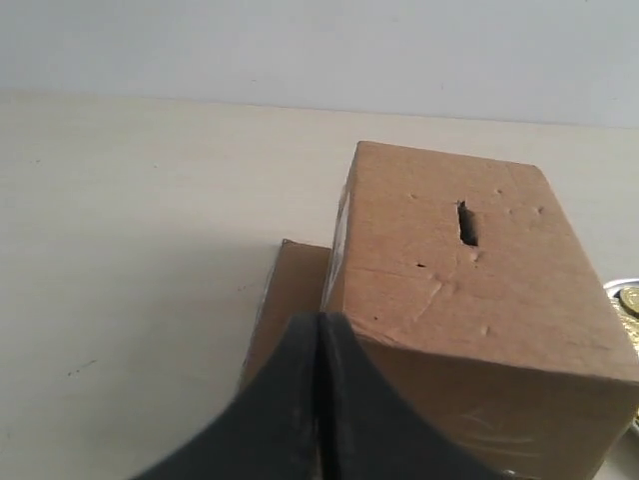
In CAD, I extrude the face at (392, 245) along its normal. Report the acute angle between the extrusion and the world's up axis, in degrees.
1°

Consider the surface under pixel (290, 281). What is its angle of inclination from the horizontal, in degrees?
1°

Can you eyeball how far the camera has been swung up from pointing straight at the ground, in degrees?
52°

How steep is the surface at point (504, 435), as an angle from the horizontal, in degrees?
86°

